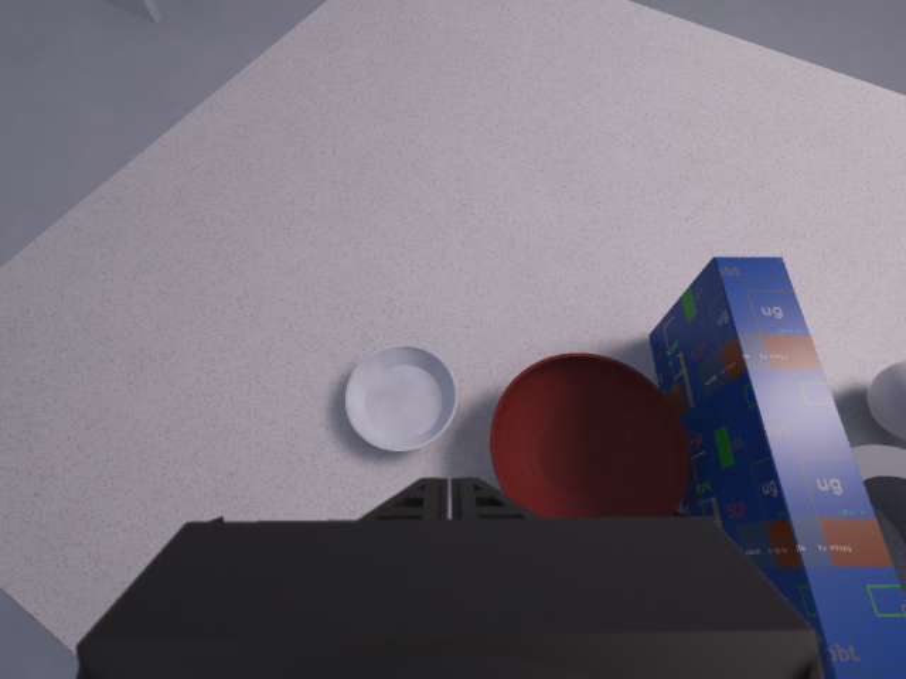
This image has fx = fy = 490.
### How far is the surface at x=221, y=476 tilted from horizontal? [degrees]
0

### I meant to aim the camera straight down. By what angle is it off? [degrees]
26

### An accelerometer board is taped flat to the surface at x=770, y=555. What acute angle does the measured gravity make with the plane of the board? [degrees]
0

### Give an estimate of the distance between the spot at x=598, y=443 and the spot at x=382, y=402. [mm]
155

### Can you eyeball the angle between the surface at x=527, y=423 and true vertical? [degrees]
63

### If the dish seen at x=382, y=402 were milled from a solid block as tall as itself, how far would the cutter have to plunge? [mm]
13

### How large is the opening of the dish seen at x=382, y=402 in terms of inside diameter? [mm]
75

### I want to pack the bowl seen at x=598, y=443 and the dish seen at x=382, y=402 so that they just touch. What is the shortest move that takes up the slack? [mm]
29

